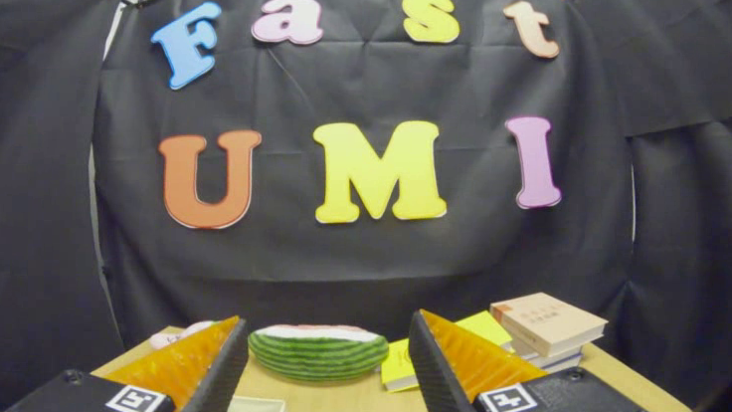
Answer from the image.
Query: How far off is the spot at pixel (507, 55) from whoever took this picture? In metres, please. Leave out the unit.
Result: 0.829
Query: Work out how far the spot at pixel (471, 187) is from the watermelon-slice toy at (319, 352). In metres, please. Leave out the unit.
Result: 0.600
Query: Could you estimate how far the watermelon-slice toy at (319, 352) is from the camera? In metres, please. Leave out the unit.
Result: 0.546
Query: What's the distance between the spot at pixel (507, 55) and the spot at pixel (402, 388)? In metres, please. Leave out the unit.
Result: 1.062
